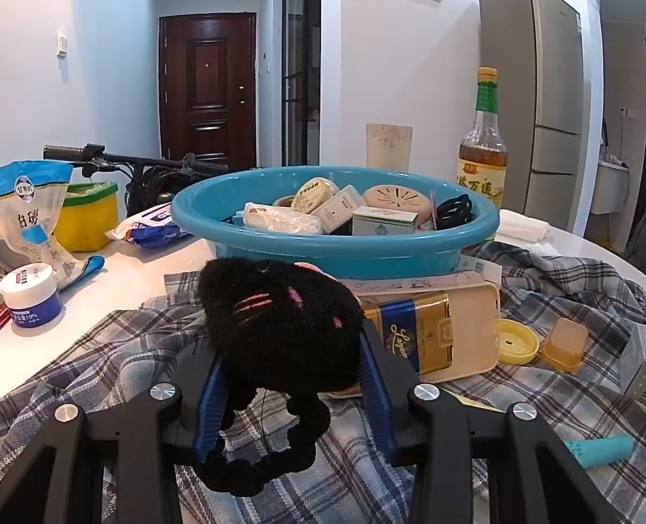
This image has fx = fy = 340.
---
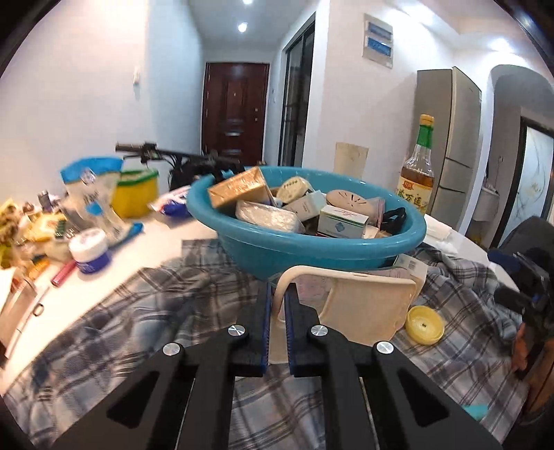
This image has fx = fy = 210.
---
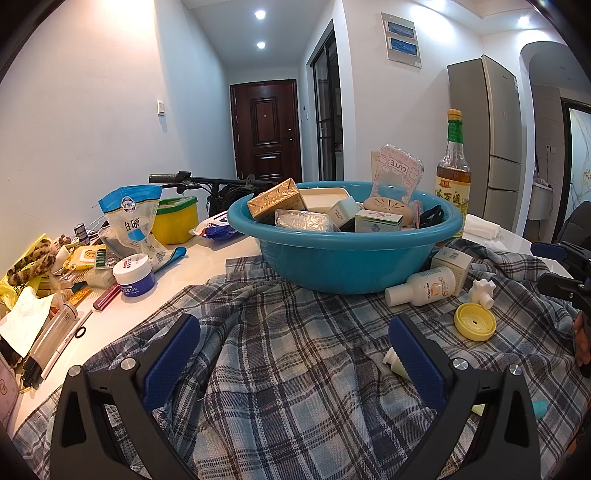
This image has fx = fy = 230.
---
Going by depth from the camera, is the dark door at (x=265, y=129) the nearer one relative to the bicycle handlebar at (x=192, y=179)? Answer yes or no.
no
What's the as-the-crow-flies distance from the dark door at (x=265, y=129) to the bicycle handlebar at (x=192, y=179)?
I get 138.0 inches.
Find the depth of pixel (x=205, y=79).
About 70.8 inches.
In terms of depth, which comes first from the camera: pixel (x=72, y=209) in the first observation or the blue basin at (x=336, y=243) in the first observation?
It's the blue basin at (x=336, y=243) in the first observation.
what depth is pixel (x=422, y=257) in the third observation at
The depth is 8.8 inches.
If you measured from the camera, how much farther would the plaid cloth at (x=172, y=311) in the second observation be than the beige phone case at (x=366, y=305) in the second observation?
That's about 1.2 inches.
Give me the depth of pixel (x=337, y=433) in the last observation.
Looks like 4.8 inches.
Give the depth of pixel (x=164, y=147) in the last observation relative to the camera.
Approximately 43.7 inches.
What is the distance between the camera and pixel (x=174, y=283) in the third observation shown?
Around 12.6 inches.
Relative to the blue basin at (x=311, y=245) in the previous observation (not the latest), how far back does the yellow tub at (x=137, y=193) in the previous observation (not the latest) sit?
8.4 inches, approximately.
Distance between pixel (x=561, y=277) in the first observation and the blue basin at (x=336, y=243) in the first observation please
It's about 11.9 inches.
